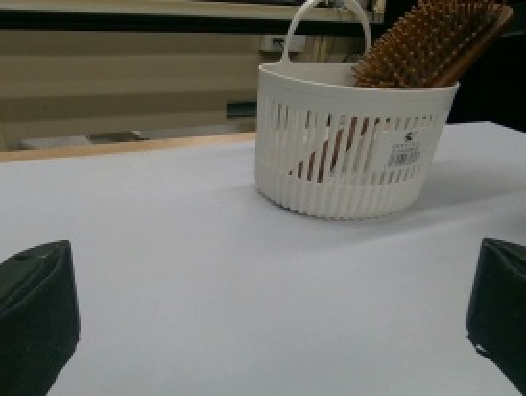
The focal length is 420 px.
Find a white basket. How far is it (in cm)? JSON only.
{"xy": [352, 145], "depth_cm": 29.0}
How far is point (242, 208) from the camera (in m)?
0.340
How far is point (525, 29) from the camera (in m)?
0.339
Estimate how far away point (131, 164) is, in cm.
41.2
